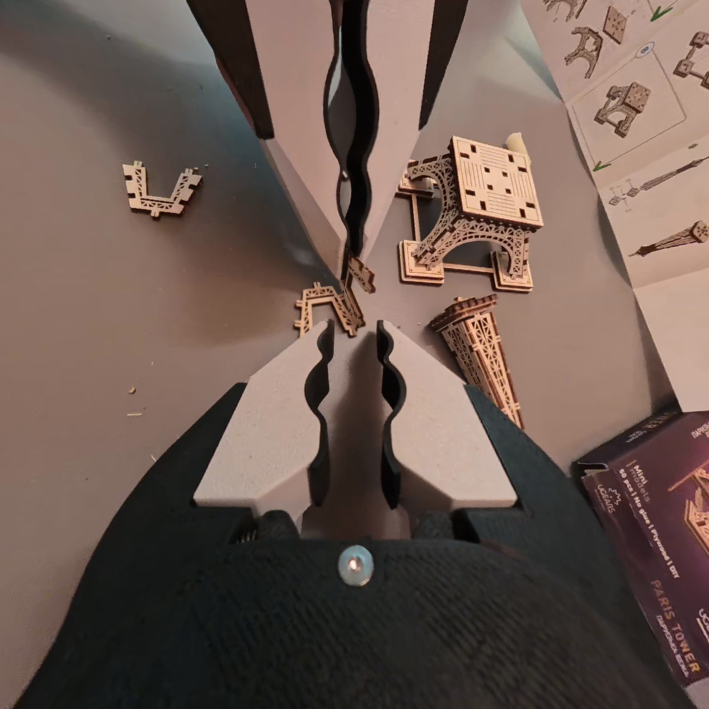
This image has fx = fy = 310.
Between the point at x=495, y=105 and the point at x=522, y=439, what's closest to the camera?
the point at x=522, y=439

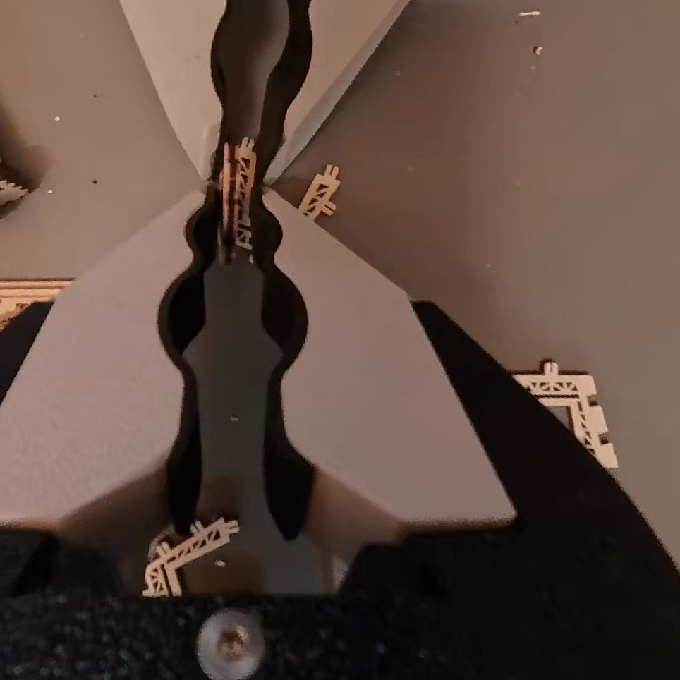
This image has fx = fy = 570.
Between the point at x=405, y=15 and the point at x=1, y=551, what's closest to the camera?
the point at x=1, y=551

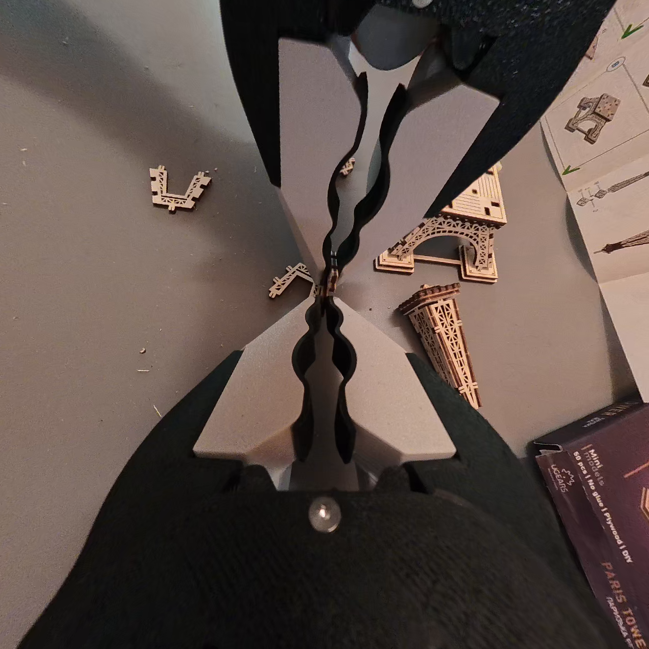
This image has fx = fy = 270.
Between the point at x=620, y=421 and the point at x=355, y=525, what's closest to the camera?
the point at x=355, y=525

